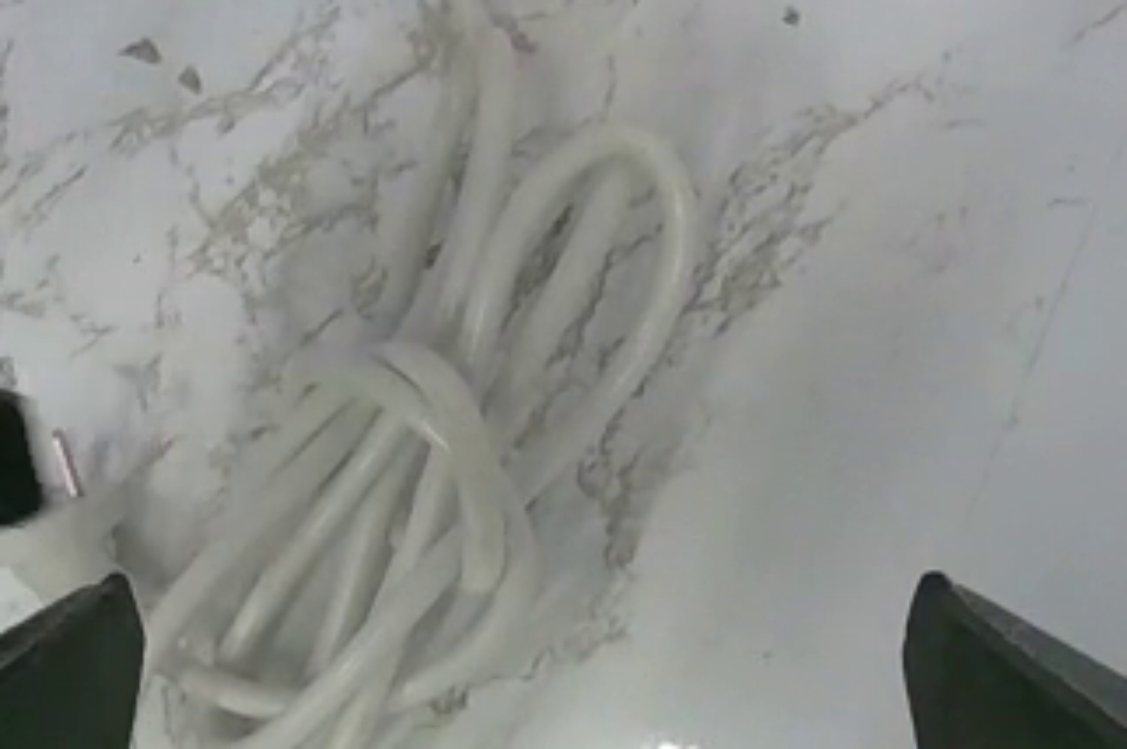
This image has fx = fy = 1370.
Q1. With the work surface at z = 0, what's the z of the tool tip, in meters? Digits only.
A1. 0.12

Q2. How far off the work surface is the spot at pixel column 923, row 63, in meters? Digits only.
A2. 0.00

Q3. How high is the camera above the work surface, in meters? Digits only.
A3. 0.26

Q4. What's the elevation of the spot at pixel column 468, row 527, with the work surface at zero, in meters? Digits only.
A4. 0.02

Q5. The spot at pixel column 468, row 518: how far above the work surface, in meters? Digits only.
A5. 0.02

